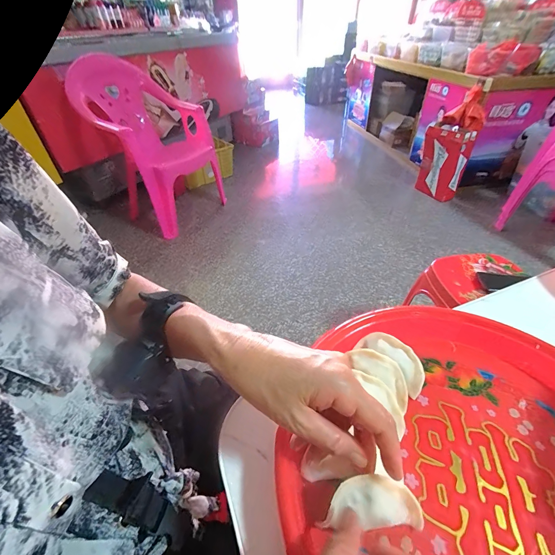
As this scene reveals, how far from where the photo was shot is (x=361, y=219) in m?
1.79

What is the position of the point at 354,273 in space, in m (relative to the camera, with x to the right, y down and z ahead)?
(0.374, -0.021, 1.416)

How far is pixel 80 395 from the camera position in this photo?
197 mm

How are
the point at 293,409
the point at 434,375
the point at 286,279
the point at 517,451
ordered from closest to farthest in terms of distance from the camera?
the point at 293,409
the point at 517,451
the point at 434,375
the point at 286,279

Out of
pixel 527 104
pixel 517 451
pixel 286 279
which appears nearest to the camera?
pixel 517 451

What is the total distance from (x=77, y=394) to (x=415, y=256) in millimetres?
1583

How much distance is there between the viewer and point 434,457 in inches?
9.94

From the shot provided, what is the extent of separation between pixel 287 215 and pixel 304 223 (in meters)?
0.14

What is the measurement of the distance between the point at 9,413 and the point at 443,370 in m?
0.36

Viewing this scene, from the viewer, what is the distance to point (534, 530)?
0.700 ft

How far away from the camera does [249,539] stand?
0.720 feet

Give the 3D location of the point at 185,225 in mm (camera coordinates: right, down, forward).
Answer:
(-554, -311, 1755)

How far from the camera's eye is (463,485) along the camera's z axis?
235 millimetres

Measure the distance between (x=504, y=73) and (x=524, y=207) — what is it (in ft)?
2.46

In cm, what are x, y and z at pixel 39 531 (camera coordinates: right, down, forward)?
(-13.1, 13.9, 15.9)

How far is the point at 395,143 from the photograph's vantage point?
247.6 cm

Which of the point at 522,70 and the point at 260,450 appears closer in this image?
the point at 260,450

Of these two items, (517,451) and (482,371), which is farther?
(482,371)

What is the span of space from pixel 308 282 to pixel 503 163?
1542mm

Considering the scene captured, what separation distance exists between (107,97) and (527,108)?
7.203 feet

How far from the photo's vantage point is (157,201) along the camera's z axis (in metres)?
1.49

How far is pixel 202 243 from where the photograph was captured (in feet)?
5.24
